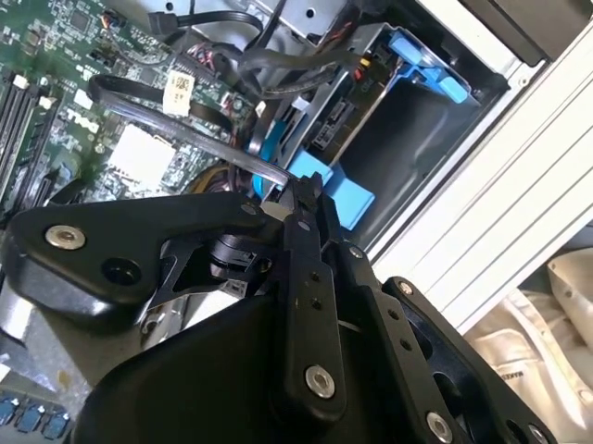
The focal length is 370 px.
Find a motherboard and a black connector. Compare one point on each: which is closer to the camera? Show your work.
Motherboard: at (62, 142), depth ≈ 31.4 cm
Black connector: at (163, 23), depth ≈ 25.6 cm
Depths: 25.6 < 31.4
Closer: black connector
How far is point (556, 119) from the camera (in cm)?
35.6
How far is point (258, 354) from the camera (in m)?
0.073
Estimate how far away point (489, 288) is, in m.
0.450
